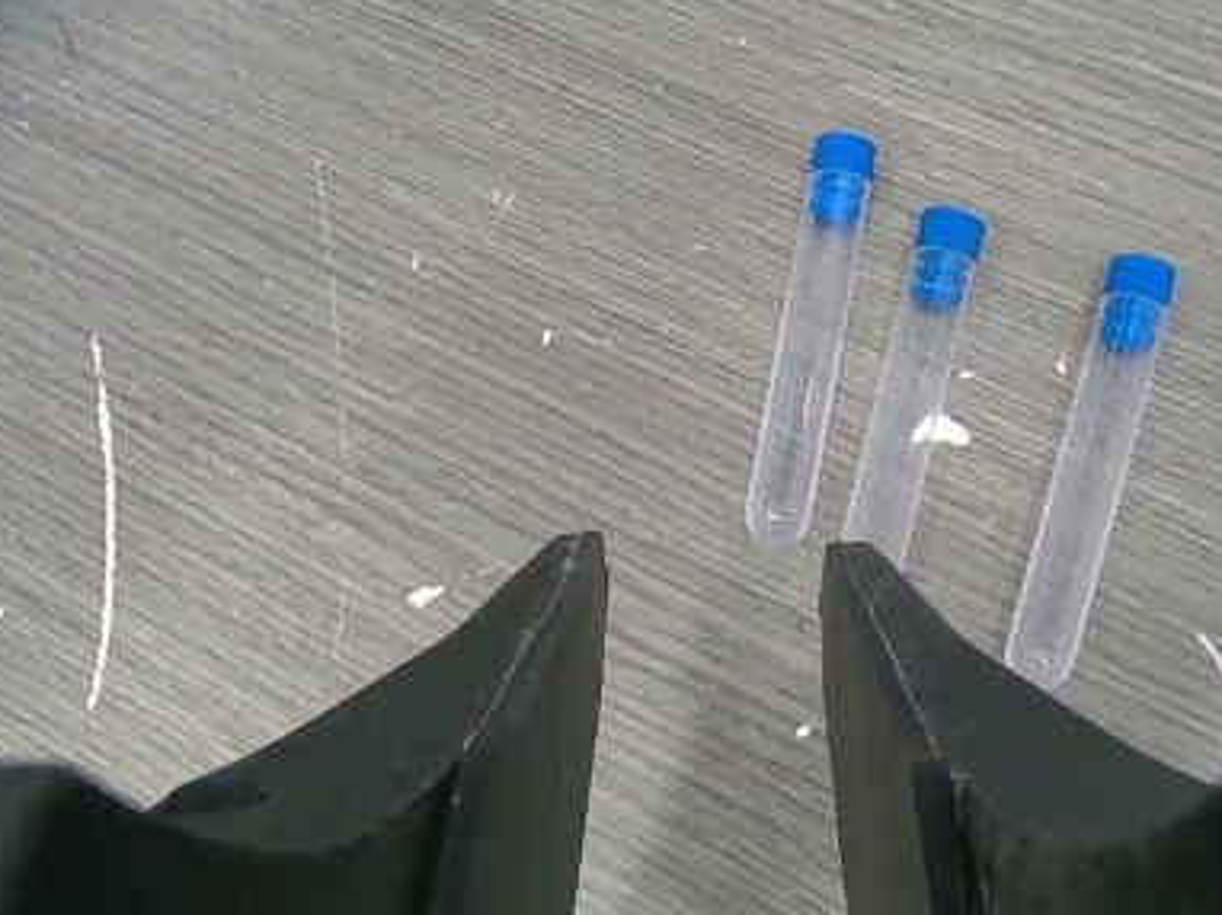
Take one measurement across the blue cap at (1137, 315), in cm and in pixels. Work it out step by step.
Actual size ~ 1.9 cm
Opposite edges: (1134, 354), (1142, 252)
Size in pixels = sqrt((1142 - 1134)**2 + (354 - 252)**2) = 102 px
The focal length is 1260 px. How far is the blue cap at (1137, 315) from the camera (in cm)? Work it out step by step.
Distance = focal length * actual size / size in pixels = 1260 * 1.9 / 102 = 23.5 cm
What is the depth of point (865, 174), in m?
0.253
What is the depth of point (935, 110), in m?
0.264
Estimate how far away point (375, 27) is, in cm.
28.6
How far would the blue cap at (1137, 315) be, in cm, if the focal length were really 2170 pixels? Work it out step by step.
Distance = focal length * actual size / size in pixels = 2170 * 1.9 / 102 = 40.4 cm
